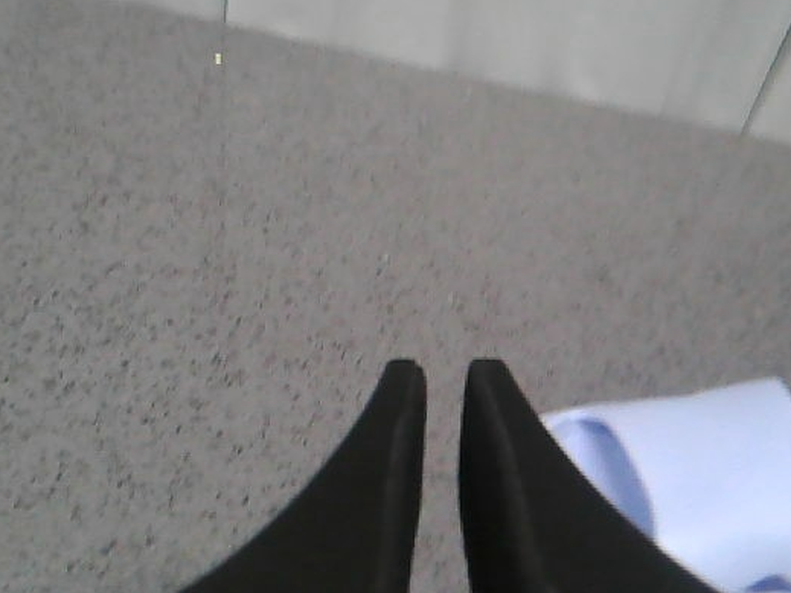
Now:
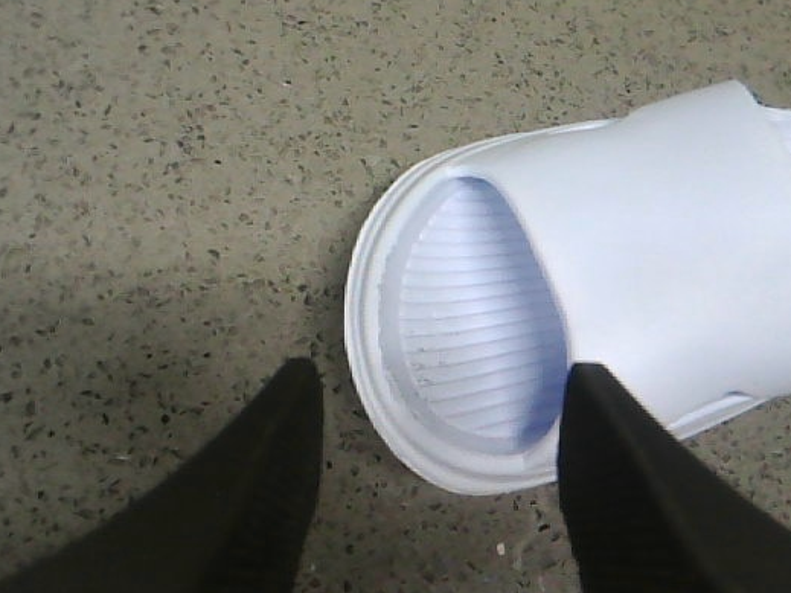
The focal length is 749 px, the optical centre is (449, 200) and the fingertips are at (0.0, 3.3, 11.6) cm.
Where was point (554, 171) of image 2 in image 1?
[647, 418]
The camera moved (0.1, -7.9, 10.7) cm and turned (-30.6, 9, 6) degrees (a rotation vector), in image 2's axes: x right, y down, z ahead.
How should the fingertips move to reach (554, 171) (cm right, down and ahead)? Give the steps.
Match in image 1: (647, 418)
Lens distortion: small
With the camera's turn undone = (647, 418) rotated by (30.6, -9, -6) degrees = (522, -8)
Shift in y = -8 - 171 = -179 px
Pixels from centre = -8 - 200 = -208 px
Depth = (focal length × move down - pixels from centre × move ahead) / shift = (749 × (-7.9) - (-208) × 10.7) / (-179) = (-5917.1 - (-2225.6)) / (-179) = -3691.5 / (-179) = 20.6 cm
Right of the camera = (x - centre x) × depth / focal length = (554 - 449) × 20.6 / 749 = 2.9 cm
Down from the camera = (y - centre y) × depth / focal length = (171 - 200) × 20.6 / 749 = -0.8 cm
From the fingertips = (right, down, depth) - fingertips = (2.9, -0.8, 20.6) - (0.0, 3.3, 11.6) = (2.9, -4.1, 9.0) cm
Between the fingers? no
